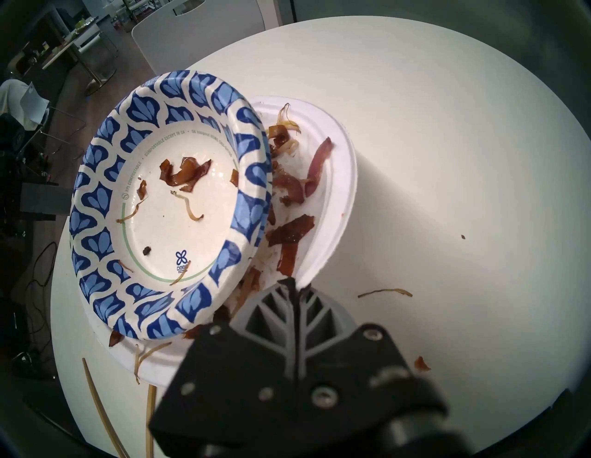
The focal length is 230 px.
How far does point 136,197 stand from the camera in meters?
0.197

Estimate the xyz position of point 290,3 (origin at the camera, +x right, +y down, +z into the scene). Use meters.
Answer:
(-0.009, -0.930, 0.799)

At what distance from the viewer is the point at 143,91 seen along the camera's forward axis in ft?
0.543

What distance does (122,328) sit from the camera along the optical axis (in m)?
0.129

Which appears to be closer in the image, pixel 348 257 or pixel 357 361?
pixel 357 361

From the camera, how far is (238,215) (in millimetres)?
107

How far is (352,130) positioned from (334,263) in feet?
0.547

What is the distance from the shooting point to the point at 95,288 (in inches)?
5.85

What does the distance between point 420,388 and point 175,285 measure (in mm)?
164

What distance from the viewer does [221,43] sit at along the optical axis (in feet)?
2.455

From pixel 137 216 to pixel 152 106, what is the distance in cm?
9.7

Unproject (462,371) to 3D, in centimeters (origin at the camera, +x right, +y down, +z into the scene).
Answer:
(13.8, 12.0, 15.1)

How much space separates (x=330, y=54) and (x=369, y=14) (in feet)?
1.772

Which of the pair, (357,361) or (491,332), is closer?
(357,361)

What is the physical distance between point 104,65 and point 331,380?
4.402 meters

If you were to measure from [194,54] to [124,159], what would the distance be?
2.620ft

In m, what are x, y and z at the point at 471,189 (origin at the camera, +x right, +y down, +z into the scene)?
(0.186, -0.036, 0.212)

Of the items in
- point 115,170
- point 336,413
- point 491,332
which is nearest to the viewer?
point 336,413

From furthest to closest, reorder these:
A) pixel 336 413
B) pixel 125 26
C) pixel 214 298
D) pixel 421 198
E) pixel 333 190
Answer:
pixel 125 26 > pixel 421 198 > pixel 333 190 > pixel 214 298 > pixel 336 413

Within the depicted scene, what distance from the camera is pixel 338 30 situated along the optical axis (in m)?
0.377

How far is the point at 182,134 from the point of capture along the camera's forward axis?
188mm

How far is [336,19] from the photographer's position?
0.400m

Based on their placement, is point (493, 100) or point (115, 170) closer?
point (115, 170)
